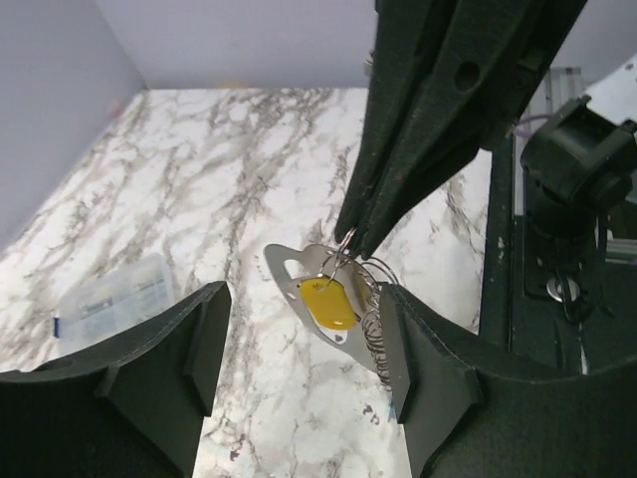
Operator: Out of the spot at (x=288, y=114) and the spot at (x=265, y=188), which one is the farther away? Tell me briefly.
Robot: The spot at (x=288, y=114), by depth.
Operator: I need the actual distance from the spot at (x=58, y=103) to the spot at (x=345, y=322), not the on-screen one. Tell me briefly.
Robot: Just about 0.734 m.
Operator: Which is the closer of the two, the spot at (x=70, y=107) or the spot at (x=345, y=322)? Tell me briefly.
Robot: The spot at (x=345, y=322), by the look of it.
